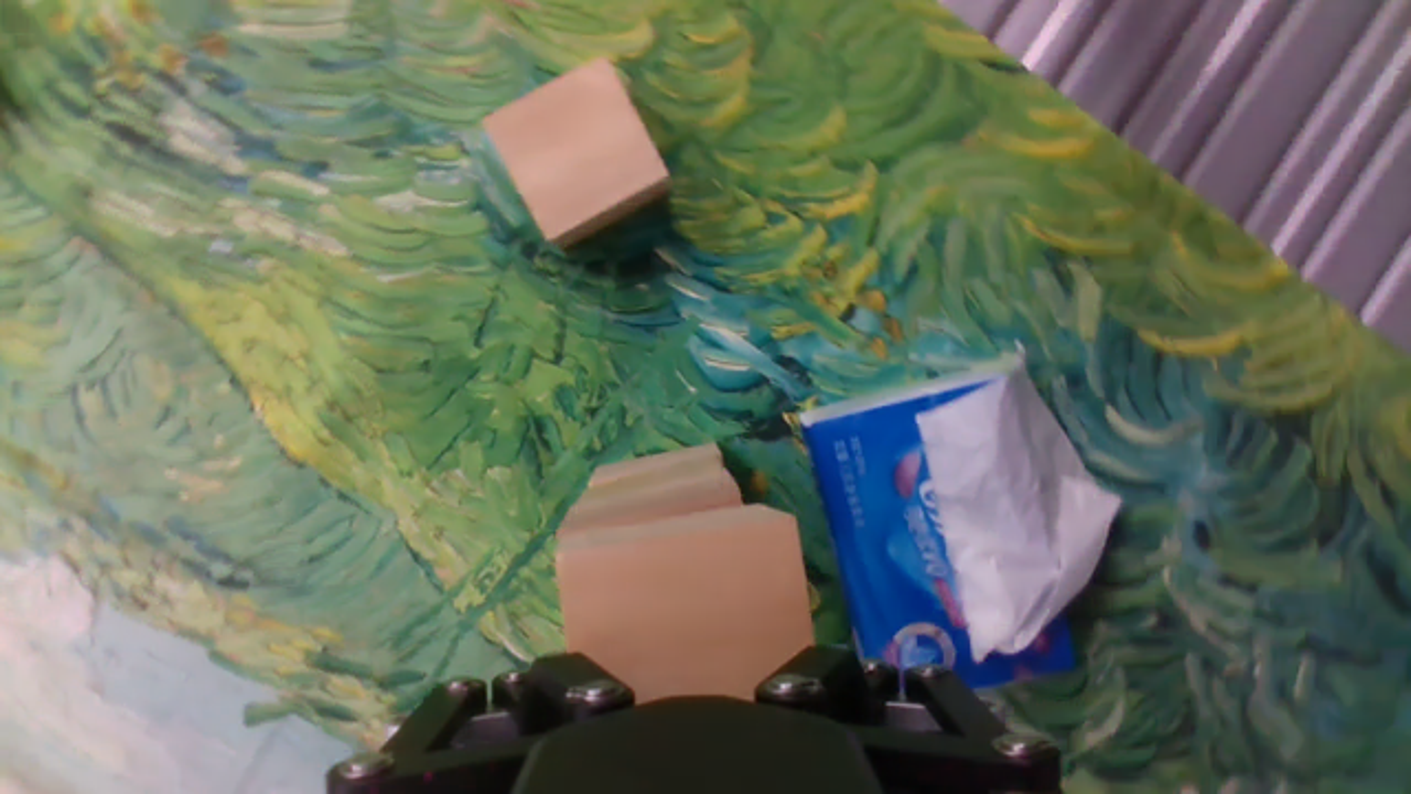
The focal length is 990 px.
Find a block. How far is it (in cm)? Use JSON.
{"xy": [585, 166], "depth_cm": 43.0}
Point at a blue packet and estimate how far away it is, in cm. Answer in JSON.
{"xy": [860, 431], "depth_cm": 45.2}
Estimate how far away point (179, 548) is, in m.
0.480
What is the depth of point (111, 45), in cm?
47.0
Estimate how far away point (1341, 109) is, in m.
0.508
